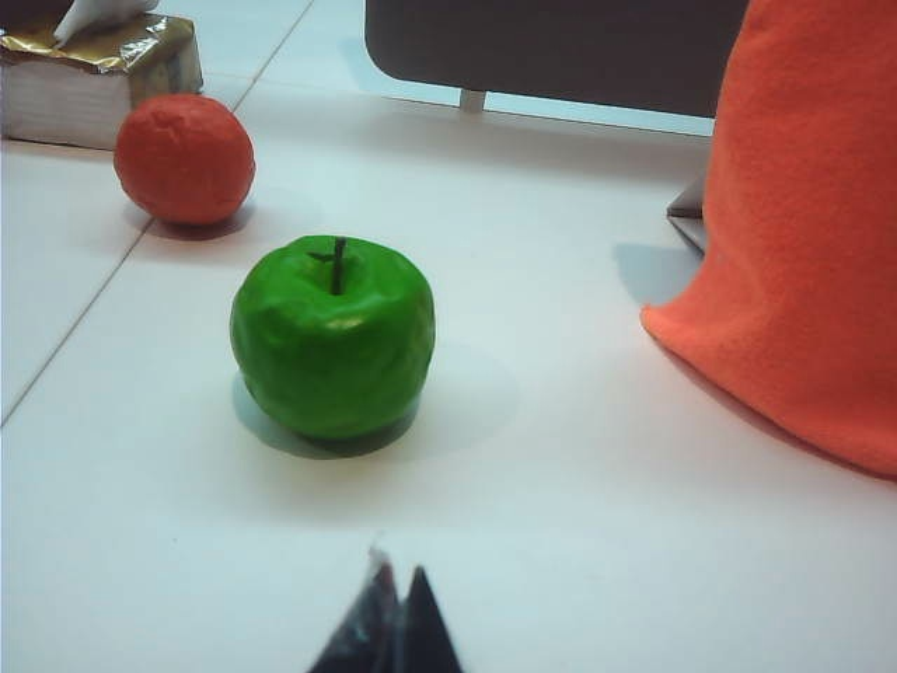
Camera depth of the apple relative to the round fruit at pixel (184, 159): closer.
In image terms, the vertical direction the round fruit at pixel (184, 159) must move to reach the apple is down.
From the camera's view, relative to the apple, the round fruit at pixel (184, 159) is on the left.
